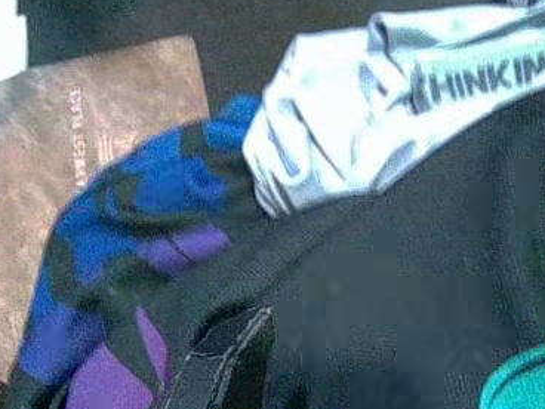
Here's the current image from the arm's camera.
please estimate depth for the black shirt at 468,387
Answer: approximately 112 millimeters
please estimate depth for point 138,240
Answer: approximately 197 millimeters
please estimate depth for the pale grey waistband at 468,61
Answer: approximately 158 millimeters
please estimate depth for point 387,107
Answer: approximately 160 millimeters
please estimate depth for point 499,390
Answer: approximately 110 millimeters
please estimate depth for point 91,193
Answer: approximately 226 millimeters
